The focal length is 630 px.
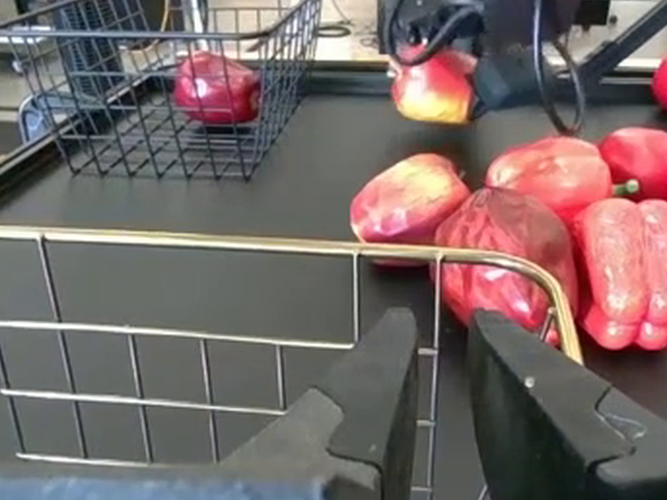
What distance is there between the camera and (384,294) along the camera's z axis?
1.228 feet

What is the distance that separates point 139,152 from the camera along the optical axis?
58.3 cm

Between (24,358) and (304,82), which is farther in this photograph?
(304,82)

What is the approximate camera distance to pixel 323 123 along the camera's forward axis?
629mm

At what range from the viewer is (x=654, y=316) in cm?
30.4

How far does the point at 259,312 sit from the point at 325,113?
0.34 m

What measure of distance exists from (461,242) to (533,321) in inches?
2.14

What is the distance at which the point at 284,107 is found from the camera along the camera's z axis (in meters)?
0.66

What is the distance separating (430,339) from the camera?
1.108ft

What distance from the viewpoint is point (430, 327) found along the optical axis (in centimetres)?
34.6

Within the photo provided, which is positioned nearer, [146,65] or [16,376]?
[16,376]

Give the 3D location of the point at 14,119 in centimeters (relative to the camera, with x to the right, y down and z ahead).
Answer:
(-149.8, -61.9, 306.8)

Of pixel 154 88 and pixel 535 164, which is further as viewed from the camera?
pixel 154 88

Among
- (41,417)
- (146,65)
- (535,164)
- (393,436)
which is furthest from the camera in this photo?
(146,65)

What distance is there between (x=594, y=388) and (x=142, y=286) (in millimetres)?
357

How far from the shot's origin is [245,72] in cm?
55.5

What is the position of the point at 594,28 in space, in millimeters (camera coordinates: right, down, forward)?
(428, -364, 985)

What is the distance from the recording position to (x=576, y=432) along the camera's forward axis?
63 millimetres

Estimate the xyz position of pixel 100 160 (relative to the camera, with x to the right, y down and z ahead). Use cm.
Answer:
(-20.4, -7.9, 56.8)

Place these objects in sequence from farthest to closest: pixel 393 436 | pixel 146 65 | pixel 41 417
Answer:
1. pixel 146 65
2. pixel 41 417
3. pixel 393 436

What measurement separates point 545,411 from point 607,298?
0.27 meters

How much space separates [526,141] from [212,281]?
33.2 centimetres

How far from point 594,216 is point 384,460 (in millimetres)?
308
